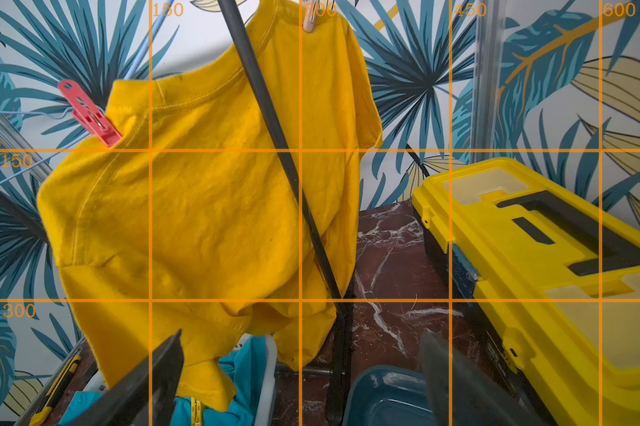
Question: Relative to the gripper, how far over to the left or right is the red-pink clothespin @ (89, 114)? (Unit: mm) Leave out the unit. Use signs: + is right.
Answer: -162

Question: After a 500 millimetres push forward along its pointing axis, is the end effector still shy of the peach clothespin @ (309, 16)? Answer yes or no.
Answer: No.

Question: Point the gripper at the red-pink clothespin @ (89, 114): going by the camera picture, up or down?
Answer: up

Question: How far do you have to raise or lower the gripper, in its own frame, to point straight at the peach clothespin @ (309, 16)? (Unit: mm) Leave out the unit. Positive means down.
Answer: -156

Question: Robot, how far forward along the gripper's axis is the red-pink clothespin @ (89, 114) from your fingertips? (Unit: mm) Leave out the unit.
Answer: 128

